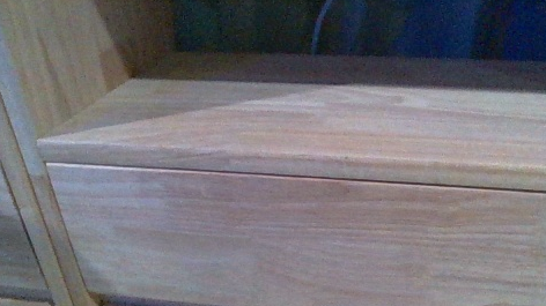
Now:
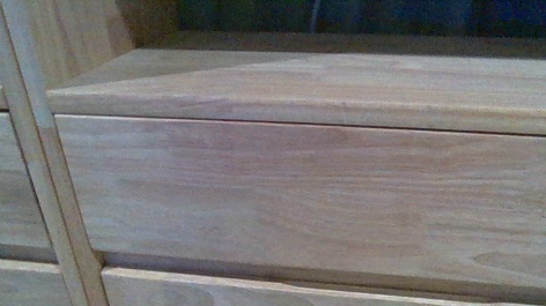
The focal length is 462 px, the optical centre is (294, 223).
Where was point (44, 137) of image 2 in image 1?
[36, 185]
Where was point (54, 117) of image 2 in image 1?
[46, 165]
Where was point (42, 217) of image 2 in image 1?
[36, 260]
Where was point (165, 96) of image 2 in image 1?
[161, 147]
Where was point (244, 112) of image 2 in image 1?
[242, 165]
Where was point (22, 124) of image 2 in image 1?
[13, 171]
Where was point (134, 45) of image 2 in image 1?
[129, 75]
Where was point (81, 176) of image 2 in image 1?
[75, 222]
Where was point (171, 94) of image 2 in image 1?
[167, 144]
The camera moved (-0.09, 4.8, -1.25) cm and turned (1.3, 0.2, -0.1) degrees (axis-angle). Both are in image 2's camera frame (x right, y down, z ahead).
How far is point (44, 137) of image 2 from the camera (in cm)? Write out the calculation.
Match in image 1: (36, 185)
Lens distortion: small
Corrected for the turn = (36, 185) rotated by (-1.3, -0.2, 0.1) degrees = (34, 195)
Shift in y = 195 − 137 = 58 px
Pixels from centre = 195 − 223 = -28 px
Depth = (focal length × move down − pixels from centre × move ahead) ÷ shift = (462 × 4.8 − (-28) × (-1.25)) ÷ 58 = (2217.6 − 35) ÷ 58 = 2182.6 ÷ 58 = 37.6 cm
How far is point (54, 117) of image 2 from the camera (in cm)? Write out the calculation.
Match in image 1: (46, 165)
Lens distortion: small
Corrected for the turn = (46, 165) rotated by (-1.3, -0.2, 0.1) degrees = (45, 175)
Shift in y = 175 − 117 = 58 px
Pixels from centre = 175 − 223 = -48 px
Depth = (focal length × move down − pixels from centre × move ahead) ÷ shift = (462 × 4.8 − (-48) × (-1.25)) ÷ 58 = (2217.6 − 60) ÷ 58 = 2157.6 ÷ 58 = 37.2 cm
